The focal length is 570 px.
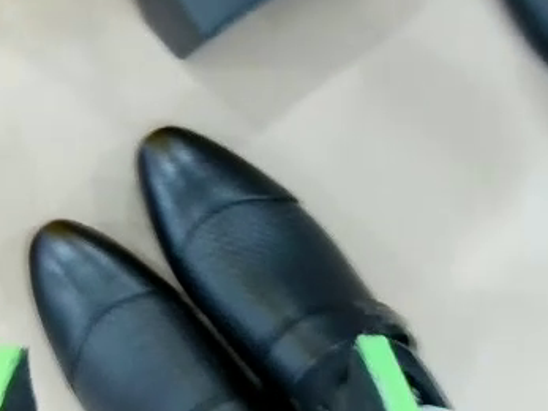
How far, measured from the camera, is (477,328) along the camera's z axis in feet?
1.22

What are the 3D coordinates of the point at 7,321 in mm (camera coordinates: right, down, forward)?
(-159, 71, 314)

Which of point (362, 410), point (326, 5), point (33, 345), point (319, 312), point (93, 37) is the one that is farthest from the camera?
point (326, 5)

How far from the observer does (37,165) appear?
33.0 cm

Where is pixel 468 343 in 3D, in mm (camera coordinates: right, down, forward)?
(134, 93, 369)

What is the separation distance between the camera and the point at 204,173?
308 millimetres

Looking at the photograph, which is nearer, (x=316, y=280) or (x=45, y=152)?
(x=316, y=280)

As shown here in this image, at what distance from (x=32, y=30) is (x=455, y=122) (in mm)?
293

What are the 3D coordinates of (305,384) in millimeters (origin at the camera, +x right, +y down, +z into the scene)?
(16, 81, 253)

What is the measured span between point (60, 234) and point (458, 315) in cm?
25.8

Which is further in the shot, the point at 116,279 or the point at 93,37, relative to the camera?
the point at 93,37

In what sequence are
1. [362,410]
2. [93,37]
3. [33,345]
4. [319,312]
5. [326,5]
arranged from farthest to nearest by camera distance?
[326,5] → [93,37] → [33,345] → [319,312] → [362,410]

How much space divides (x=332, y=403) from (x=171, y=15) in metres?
0.22

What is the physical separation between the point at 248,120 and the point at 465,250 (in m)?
0.17

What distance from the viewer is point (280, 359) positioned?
0.26 meters

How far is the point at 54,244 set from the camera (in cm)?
29.2

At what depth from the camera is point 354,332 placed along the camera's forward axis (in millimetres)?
265

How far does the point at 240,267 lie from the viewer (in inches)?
11.39

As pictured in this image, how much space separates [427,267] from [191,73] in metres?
0.20

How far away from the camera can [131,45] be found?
0.35 m

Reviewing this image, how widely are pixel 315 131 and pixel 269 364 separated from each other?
16.0 cm

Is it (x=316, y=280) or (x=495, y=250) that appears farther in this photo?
(x=495, y=250)

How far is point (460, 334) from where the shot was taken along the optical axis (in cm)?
36.9
